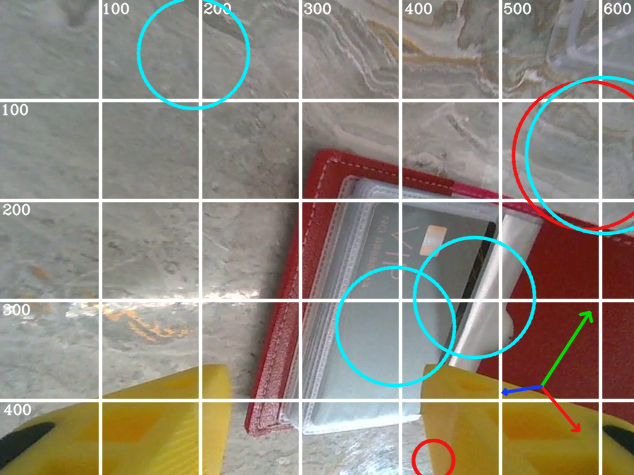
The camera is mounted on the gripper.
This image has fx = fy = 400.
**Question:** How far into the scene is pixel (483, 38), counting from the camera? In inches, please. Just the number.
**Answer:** 5.2

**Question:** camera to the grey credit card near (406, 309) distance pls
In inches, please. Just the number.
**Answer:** 5.6

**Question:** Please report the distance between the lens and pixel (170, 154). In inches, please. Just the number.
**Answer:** 4.2

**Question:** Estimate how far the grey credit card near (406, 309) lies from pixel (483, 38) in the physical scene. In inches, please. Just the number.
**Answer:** 3.8

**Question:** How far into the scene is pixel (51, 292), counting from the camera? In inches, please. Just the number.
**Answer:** 4.2

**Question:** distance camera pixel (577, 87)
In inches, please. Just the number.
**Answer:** 6.1

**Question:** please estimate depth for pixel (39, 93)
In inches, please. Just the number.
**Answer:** 3.6

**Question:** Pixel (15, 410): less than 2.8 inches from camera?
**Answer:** No.

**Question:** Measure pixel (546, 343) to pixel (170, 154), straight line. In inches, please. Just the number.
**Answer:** 6.3

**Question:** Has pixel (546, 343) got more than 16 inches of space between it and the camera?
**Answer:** No.

